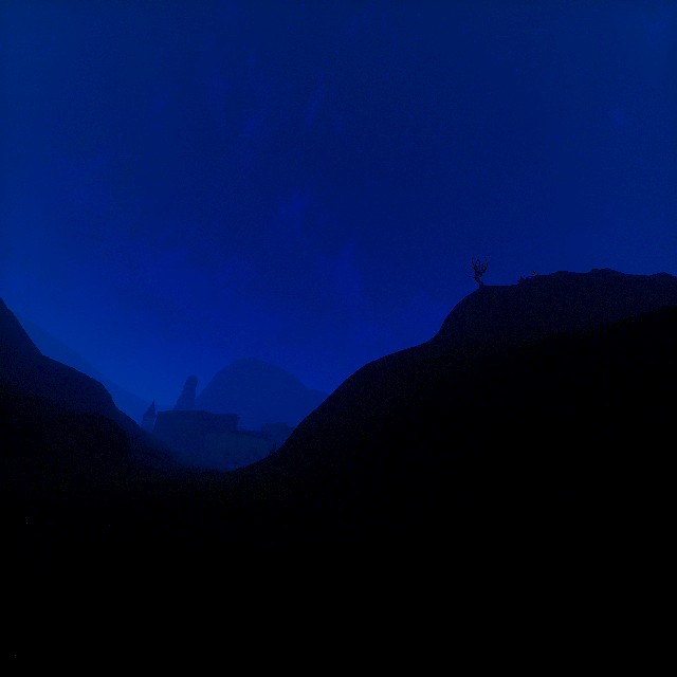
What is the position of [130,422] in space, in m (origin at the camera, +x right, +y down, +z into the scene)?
(-32.47, 13.14, 52.88)

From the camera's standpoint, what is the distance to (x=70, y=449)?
694 inches

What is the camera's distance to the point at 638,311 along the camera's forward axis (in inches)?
966

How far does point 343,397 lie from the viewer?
26312 millimetres

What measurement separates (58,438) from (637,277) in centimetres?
4583

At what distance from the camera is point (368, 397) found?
76.8ft

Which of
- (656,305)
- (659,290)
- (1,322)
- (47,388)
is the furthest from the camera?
(1,322)

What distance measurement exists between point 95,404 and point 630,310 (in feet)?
173

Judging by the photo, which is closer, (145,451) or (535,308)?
(535,308)

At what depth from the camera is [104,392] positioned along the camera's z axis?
4612 centimetres

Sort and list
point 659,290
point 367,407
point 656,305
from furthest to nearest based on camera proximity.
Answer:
1. point 659,290
2. point 656,305
3. point 367,407

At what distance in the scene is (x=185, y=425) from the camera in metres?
78.8

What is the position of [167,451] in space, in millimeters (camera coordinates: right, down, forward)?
(-25897, 17077, 51312)

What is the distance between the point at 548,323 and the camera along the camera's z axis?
25.8 meters

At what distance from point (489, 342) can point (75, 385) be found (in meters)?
44.3

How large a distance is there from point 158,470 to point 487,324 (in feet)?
97.0

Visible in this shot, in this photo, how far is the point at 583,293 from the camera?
30141 millimetres

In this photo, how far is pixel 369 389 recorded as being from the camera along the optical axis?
80.5 ft

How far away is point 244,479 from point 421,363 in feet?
43.0

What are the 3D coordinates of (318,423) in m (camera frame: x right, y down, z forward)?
(-1.42, 6.19, 24.59)

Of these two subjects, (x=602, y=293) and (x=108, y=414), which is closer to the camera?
(x=602, y=293)

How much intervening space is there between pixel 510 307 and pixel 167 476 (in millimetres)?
30850

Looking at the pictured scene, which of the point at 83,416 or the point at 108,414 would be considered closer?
the point at 83,416
